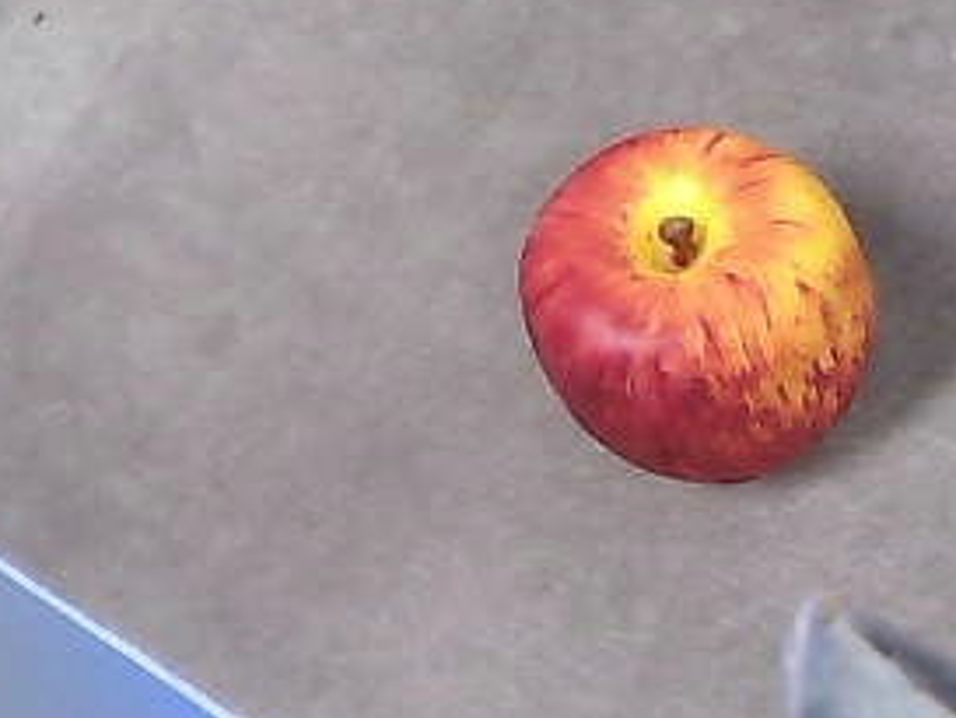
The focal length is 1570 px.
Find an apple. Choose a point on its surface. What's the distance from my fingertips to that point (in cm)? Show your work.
Where the fingertips would meet: at (260, 642), depth ≈ 13.4 cm
Apple: at (698, 281), depth ≈ 31.2 cm
Ahead = object depth - fingertip depth = 31.2 - 13.4 = 17.8 cm
Right of the fingertips ≈ 8.6 cm
Down from the fingertips ≈ -3.7 cm
Total distance = √(ahead² + right² + down²) = √(17.8² + 8.6² + (-3.7)²) = 20.1 cm
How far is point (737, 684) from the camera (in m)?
0.339
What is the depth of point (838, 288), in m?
0.309
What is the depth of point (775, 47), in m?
0.404
